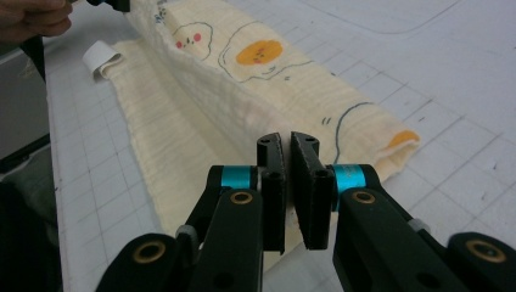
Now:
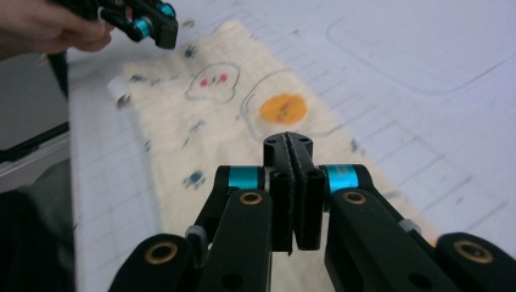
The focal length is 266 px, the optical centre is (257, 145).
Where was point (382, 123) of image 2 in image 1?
[349, 63]
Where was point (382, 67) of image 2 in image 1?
[348, 17]
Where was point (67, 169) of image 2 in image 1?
[50, 154]
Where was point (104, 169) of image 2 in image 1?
[82, 137]
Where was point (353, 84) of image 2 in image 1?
[321, 34]
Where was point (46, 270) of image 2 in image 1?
[35, 247]
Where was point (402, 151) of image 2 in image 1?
[368, 85]
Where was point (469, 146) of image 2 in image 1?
[430, 73]
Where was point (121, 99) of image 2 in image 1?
[96, 71]
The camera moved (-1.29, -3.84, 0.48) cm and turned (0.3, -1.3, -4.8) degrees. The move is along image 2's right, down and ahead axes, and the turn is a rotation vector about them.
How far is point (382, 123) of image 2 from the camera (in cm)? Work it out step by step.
Same point in image 1: (349, 63)
Lens distortion: small
Without the rotation = (349, 63) rotated by (-0.3, 1.3, 4.8) degrees = (362, 72)
Parallax in y = 72 − 123 = -51 px
Pixels from centre = 72 − 145 = -73 px
Depth = (focal length × move down − pixels from centre × move ahead) ÷ parallax = (266 × (-3.84) − (-73) × 0.48) ÷ (-51) = (-1021.44 − (-35.04)) ÷ (-51) = -986.4 ÷ (-51) = 19.3 cm
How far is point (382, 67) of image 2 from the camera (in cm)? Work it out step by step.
Same point in image 1: (348, 17)
Lens distortion: small
Without the rotation = (348, 17) rotated by (-0.3, 1.3, 4.8) degrees = (365, 26)
Parallax in y = 26 − 67 = -41 px
Pixels from centre = 26 − 145 = -119 px
Depth = (focal length × move down − pixels from centre × move ahead) ÷ parallax = (266 × (-3.84) − (-119) × 0.48) ÷ (-41) = (-1021.44 − (-57.12)) ÷ (-41) = -964.32 ÷ (-41) = 23.5 cm
